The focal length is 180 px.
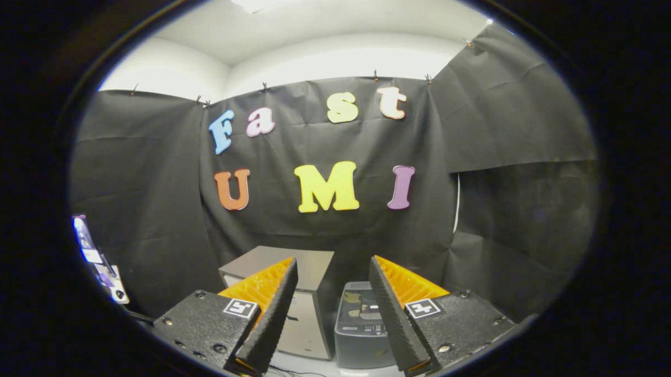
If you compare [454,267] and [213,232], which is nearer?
[454,267]

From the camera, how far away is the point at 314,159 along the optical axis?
103.3 cm

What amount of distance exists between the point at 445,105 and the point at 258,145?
1211 mm

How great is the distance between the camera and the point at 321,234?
1.065m

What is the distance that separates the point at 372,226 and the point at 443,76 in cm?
117.5

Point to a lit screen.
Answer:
(94,257)

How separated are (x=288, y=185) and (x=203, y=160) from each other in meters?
0.782

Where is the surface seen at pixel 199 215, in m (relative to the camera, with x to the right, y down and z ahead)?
(-1.015, 0.217, 1.075)

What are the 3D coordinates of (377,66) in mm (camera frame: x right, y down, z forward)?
(314, -1073, 1067)

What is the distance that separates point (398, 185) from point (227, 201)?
3.755 ft

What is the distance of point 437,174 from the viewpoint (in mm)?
966

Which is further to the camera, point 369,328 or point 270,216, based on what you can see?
point 270,216

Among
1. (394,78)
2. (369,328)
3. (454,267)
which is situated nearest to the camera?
(369,328)

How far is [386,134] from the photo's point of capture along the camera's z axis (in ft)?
3.272

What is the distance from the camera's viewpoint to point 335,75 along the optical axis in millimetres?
1101

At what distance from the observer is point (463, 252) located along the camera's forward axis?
2.597 feet

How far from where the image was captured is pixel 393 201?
3.363 feet

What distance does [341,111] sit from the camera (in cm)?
103.1
